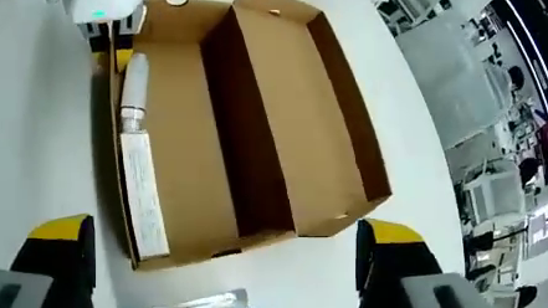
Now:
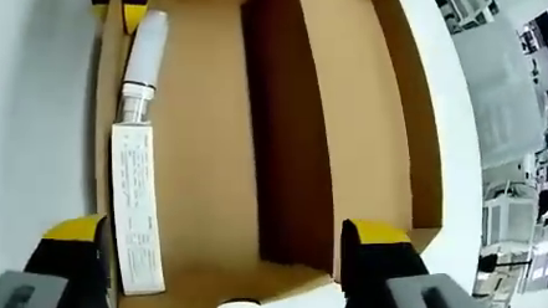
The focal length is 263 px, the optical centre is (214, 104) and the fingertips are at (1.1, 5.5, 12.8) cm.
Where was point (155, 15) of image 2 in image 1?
[138, 56]
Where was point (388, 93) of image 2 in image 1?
[325, 98]
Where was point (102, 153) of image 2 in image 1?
[116, 151]
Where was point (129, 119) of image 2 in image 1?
[129, 132]
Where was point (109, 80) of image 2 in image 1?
[113, 103]
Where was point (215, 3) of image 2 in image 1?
[180, 42]
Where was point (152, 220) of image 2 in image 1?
[155, 199]
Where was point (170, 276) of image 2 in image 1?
[172, 241]
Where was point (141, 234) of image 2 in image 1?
[148, 210]
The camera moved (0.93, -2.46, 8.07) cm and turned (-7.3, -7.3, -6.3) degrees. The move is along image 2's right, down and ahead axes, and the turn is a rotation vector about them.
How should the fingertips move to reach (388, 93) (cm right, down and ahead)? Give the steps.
Same point in image 1: (325, 98)
Lens distortion: too large to triangulate
Estimated depth ≈ 23.9 cm
Right of the camera ≈ 18.8 cm
Down from the camera ≈ -1.1 cm
From the fingertips = (right, down, depth) − fingertips = (18.8, -1.1, 23.9) − (1.1, 5.5, 12.8) = (17.7, -6.6, 11.1) cm
Between the fingers? no
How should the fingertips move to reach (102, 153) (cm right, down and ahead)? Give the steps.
Same point in image 1: (116, 151)
Lens distortion: small
Corrected for the turn = (116, 151) rotated by (7.3, 7.3, 6.3) degrees = (151, 107)
Shift in x = 151 − 102 = 49 px
Pixels from centre = 151 − 214 = -63 px
Depth = (focal length × move right − pixels from centre × move ahead) / shift = (263 × 0.93 − (-63) × 8.07) / 49 = (244.59 − (-508.41)) / 49 = 753 / 49 = 15.4 cm
Right of the camera ≈ -7.1 cm
Down from the camera ≈ 3.1 cm
From the fingertips = (right, down, depth) − fingertips = (-7.1, 3.1, 15.4) − (1.1, 5.5, 12.8) = (-8.2, -2.4, 2.6) cm
Between the fingers? no
